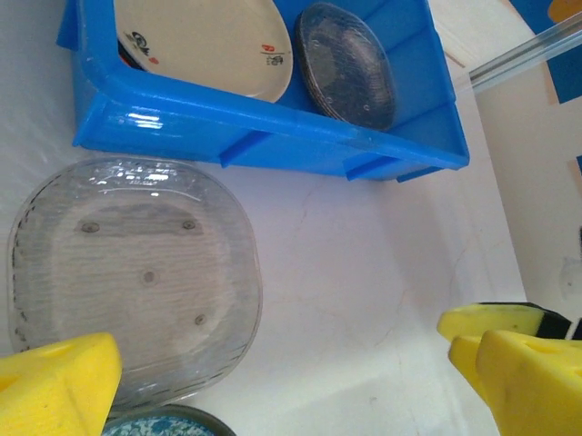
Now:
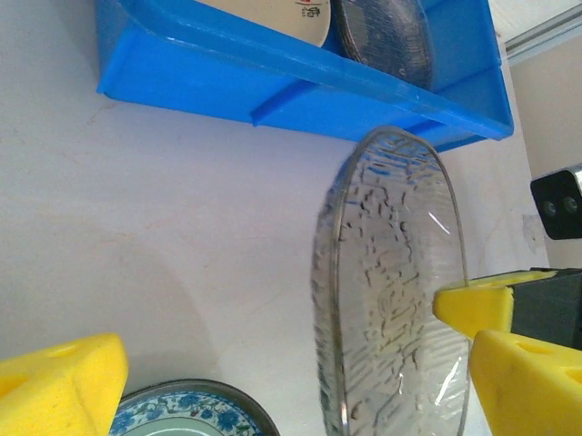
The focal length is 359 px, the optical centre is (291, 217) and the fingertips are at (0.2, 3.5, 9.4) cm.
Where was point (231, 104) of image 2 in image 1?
[199, 149]
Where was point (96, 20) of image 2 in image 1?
[73, 80]
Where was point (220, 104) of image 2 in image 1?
[189, 149]
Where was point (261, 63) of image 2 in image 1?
[219, 120]
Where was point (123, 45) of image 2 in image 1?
[95, 109]
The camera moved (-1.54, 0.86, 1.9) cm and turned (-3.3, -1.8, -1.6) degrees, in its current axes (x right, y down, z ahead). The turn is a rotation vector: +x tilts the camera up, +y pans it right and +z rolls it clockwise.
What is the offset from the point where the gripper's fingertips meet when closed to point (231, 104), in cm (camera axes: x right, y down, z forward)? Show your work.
In image 1: (199, 149)
Lens distortion: small
Without the rotation = (199, 149) rotated by (3.3, 1.8, 1.6) degrees = (212, 126)
Parallax in y = 126 - 104 = 22 px
Pixels from centre = 126 - 217 = -91 px
Depth = (focal length * move down - pixels from centre * move ahead) / parallax = (359 * 0.86 - (-91) * 1.9) / 22 = (308.74 - (-172.9)) / 22 = 481.64 / 22 = 21.9 cm
Right of the camera = (x - centre x) * depth / focal length = (231 - 291) * 21.9 / 359 = -3.7 cm
Down from the camera = (y - centre y) * depth / focal length = (104 - 217) * 21.9 / 359 = -6.9 cm
Offset = (right, down, depth) - fingertips = (-3.7, -6.9, 21.9) - (0.2, 3.5, 9.4) = (-3.9, -10.4, 12.5) cm
Would the fingertips close on that exact spot? no
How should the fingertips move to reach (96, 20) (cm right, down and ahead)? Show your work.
In image 1: (73, 80)
Lens distortion: small
Without the rotation = (73, 80) rotated by (3.3, 1.8, 1.6) degrees = (87, 53)
Parallax in y = 53 - 20 = 33 px
Pixels from centre = 53 - 217 = -164 px
Depth = (focal length * move down - pixels from centre * move ahead) / parallax = (359 * 0.86 - (-164) * 1.9) / 33 = (308.74 - (-311.6)) / 33 = 620.34 / 33 = 18.8 cm
Right of the camera ≈ -10.3 cm
Down from the camera ≈ -10.5 cm
Offset = (right, down, depth) - fingertips = (-10.3, -10.5, 18.8) - (0.2, 3.5, 9.4) = (-10.5, -14.0, 9.4) cm
Would the fingertips close on that exact spot? no
